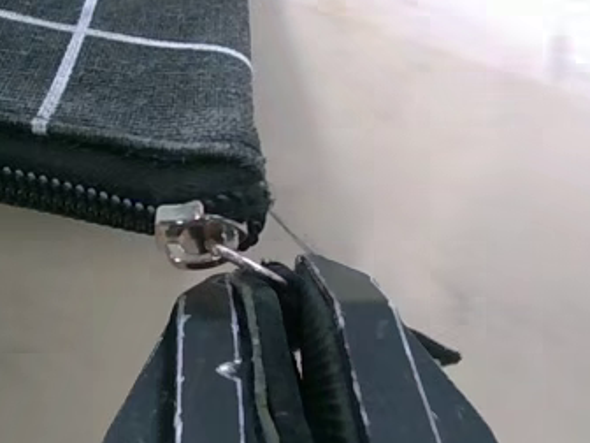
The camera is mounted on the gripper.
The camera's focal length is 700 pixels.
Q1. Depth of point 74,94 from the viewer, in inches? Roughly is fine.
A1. around 4 inches

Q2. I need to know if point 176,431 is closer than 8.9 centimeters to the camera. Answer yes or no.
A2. yes

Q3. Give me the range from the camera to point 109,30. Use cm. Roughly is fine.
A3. around 12 centimeters

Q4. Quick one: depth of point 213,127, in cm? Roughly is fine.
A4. around 10 centimeters

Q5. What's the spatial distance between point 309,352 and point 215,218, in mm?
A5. around 27 millimeters

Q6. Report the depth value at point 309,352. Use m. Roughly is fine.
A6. around 0.08 meters

